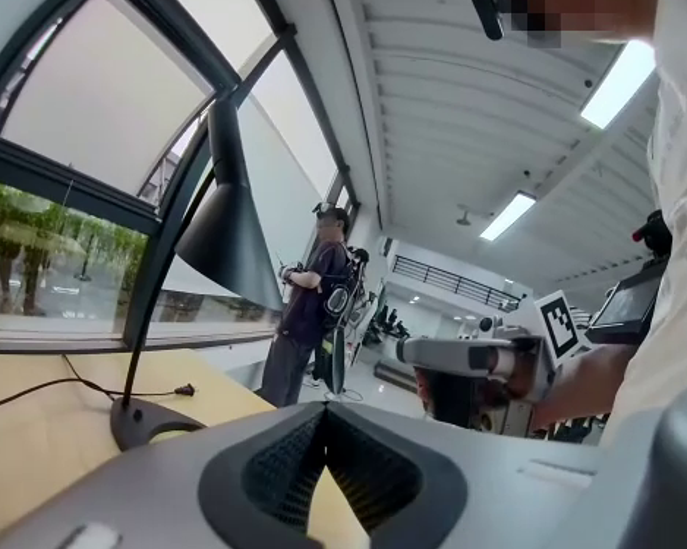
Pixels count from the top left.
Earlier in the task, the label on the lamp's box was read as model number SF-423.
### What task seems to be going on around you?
People seem to be handling or operating gripper equipment beside a table with a black desk lamp, though the exact task isn't clear.

### Between pixel 296,299 and pixel 380,333, which is at greater depth?
pixel 380,333

### The spot @ 136,344 is how far from the camera?
22 cm

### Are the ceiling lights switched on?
Yes, the ceiling lights are glowing.

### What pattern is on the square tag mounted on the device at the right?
It has a black-and-white blocky pattern, like a fiducial marker.

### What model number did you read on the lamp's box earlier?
SF-423

